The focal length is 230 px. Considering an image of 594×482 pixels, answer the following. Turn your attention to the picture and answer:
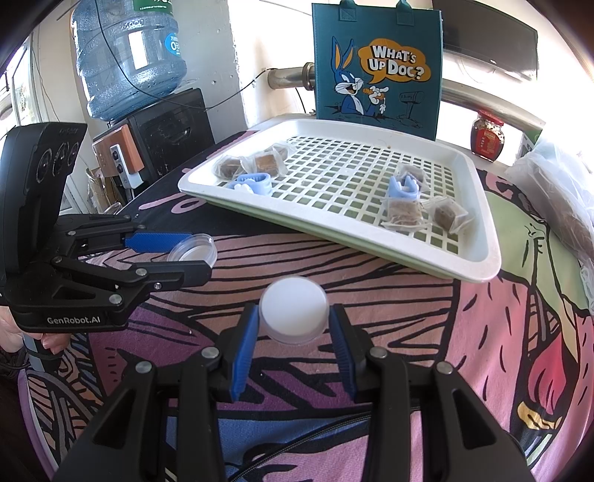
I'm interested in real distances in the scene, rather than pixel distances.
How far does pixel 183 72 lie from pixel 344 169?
45.3 centimetres

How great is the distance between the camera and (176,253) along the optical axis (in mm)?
166

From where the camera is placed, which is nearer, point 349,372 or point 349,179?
point 349,372

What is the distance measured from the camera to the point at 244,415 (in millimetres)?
101

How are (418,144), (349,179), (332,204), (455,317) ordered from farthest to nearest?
(418,144)
(349,179)
(332,204)
(455,317)

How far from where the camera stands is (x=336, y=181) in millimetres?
235

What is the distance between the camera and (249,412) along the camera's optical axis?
10.2 cm

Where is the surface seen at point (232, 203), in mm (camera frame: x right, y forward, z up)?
(-51, 182, 39)

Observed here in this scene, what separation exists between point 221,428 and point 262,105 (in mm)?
636

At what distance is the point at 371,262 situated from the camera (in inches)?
6.65

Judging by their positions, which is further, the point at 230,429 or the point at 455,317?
the point at 455,317

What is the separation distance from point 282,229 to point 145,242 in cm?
12.0

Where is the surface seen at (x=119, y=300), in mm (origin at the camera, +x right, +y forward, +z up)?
(-86, 86, -24)

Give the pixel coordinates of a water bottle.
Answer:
[126, 56]

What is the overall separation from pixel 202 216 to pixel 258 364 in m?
0.17

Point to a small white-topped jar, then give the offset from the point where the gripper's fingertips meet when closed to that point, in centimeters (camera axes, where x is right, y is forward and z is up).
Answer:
(293,315), offset (-0.1, -1.3, 0.2)

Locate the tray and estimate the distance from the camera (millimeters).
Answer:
[479,267], 111 millimeters

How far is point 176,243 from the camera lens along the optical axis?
16.8 centimetres

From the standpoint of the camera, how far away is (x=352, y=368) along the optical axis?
0.07 m

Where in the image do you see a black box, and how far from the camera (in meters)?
(167, 130), 0.379 meters

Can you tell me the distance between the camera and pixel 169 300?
0.16 metres
